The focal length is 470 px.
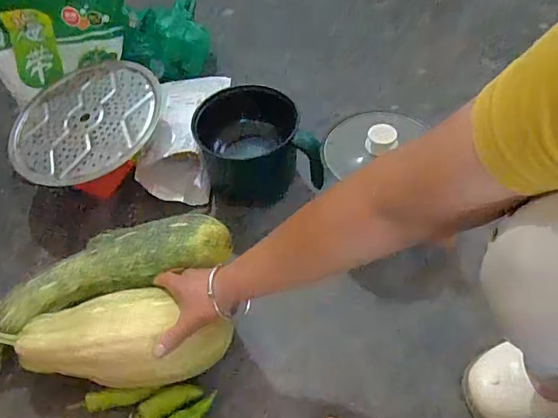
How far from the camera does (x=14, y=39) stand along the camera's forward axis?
814mm

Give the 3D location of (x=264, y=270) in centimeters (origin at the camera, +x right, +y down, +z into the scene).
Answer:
(-1.5, 6.3, 48.6)

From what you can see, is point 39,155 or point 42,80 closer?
point 39,155

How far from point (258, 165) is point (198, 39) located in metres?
0.381

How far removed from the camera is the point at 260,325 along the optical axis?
0.654 metres

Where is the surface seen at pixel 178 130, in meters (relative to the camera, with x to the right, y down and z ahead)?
(-0.180, -0.140, 0.823)

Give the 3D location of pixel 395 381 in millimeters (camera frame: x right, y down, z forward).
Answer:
(150, 223, 621)

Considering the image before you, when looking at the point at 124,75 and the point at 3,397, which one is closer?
the point at 3,397

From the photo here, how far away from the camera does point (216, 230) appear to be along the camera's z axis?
668 mm

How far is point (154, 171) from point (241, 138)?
164mm

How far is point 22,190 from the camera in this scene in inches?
31.70

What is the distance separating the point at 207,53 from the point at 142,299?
0.607 m

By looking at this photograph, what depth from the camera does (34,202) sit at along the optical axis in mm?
812

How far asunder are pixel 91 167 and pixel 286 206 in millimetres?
326

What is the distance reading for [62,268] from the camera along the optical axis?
2.219 feet

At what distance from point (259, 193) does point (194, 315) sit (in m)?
0.297

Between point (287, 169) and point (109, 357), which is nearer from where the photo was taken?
point (109, 357)

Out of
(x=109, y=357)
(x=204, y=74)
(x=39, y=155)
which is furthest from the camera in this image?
(x=204, y=74)

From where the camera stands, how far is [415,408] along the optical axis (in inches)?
23.58

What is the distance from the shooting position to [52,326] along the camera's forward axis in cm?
60.6

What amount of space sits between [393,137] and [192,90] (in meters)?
0.447

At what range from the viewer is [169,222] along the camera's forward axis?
2.223 feet

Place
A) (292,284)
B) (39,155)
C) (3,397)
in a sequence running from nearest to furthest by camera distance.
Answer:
(292,284), (3,397), (39,155)
